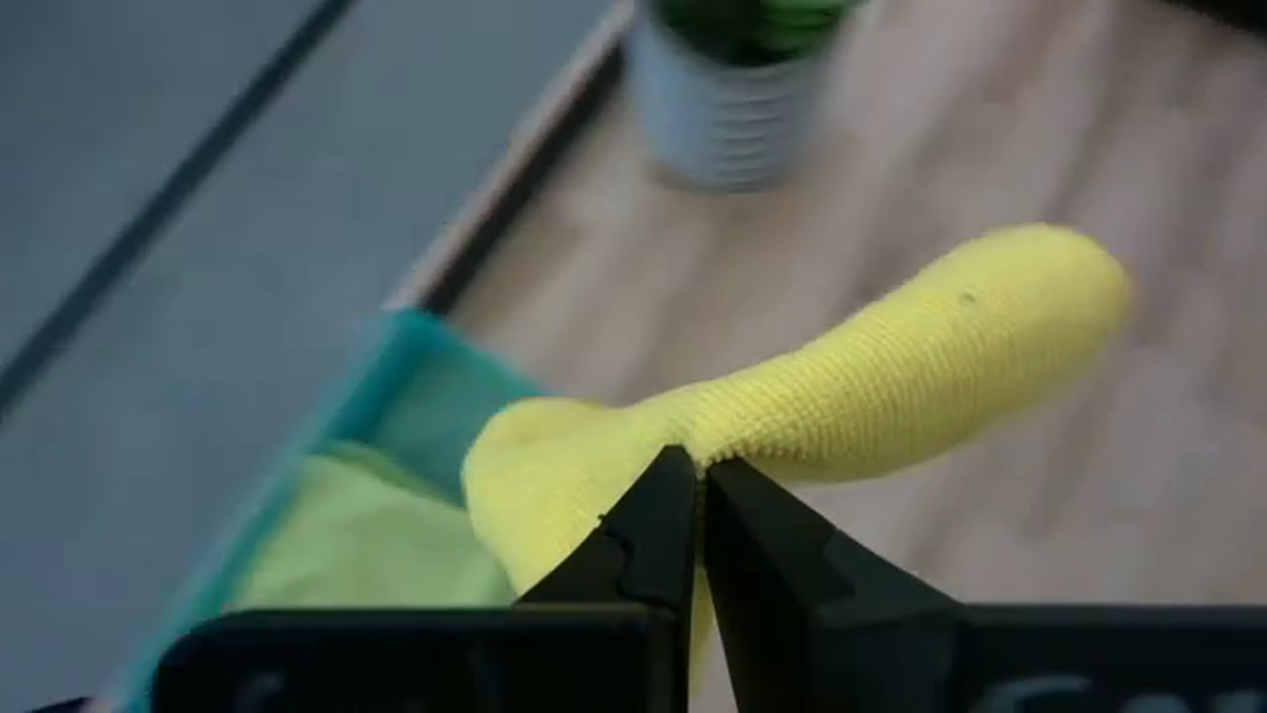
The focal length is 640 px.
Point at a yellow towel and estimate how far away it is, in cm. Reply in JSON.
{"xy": [1000, 319], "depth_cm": 12.1}
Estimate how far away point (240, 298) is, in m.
1.371
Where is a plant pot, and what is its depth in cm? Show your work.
Pixel: (727, 115)
Endpoints: (633, 90), (812, 127)
Size in pixels = √((812 - 633)² + (127 - 90)²) = 183 px
Actual size ≈ 11.7 cm
Depth = focal length × actual size / size in pixels = 640 × 11.7 / 183 = 40.9 cm
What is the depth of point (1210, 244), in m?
0.438
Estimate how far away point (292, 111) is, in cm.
148.4
